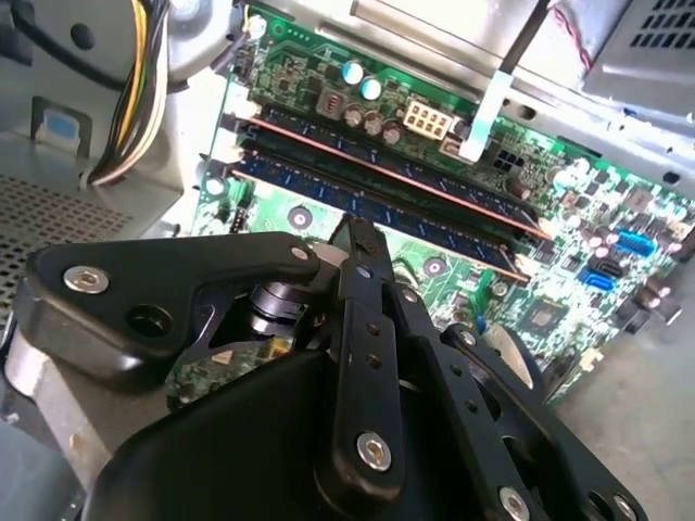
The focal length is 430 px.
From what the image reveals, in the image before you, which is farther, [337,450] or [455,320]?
[455,320]

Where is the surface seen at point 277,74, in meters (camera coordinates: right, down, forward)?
(-0.029, -0.079, 0.183)

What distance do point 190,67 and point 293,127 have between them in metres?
0.061

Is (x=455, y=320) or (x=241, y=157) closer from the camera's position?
(x=241, y=157)

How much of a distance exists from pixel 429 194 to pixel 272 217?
78 mm

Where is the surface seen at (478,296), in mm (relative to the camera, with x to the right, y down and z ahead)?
(73, 20, 236)

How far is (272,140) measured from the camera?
7.32 inches

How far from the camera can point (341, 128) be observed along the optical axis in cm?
18.6

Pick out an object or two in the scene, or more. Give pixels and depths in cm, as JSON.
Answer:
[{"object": "motherboard", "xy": [565, 185], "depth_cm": 19.8}]

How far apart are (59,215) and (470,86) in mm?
180

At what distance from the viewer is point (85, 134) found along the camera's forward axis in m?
0.203

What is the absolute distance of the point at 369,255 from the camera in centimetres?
13.3

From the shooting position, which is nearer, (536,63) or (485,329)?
(536,63)

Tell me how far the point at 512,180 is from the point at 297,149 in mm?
101

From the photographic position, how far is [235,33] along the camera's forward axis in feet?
0.591

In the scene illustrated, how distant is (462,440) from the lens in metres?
0.073

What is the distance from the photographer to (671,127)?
0.514ft

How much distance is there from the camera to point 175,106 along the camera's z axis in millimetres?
197
